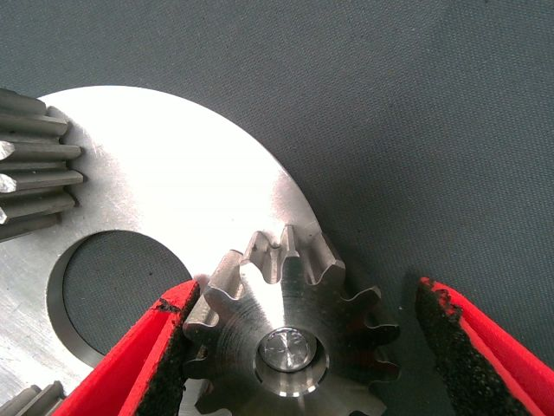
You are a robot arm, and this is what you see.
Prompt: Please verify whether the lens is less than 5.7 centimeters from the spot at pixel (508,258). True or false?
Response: false

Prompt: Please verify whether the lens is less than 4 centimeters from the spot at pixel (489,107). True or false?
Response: false

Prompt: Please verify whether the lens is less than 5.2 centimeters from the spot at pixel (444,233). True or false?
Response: false

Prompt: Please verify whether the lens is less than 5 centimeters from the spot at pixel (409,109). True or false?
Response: false

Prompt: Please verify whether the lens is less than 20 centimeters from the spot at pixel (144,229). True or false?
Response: true

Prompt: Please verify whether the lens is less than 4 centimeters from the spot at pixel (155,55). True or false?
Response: false

